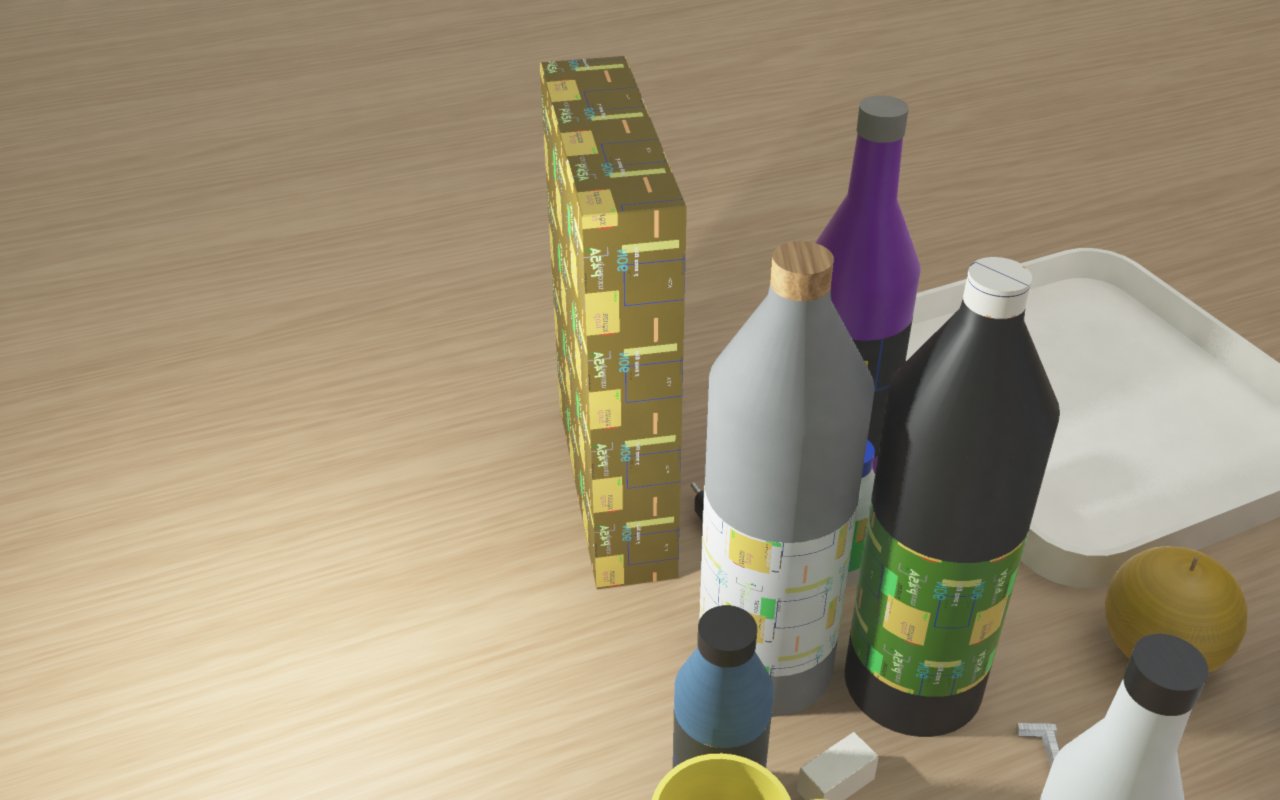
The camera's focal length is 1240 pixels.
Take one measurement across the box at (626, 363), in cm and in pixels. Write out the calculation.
Real size ≈ 35.4 cm
Edge pixels: (608, 57), (639, 583)
Size in the image = √((639 - 608)² + (583 - 57)²) = 527 px
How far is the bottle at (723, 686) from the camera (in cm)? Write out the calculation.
Real size ≈ 8.0 cm
Edge pixels: (722, 753), (725, 605)
Size in the image = √((725 - 722)² + (753 - 605)²) = 148 px
Distance = focal length · real size / size in the image = 1240 · 8.0 / 148 = 67.0 cm
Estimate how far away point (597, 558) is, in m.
0.838
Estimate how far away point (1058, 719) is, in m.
0.773
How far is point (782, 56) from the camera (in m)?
1.538
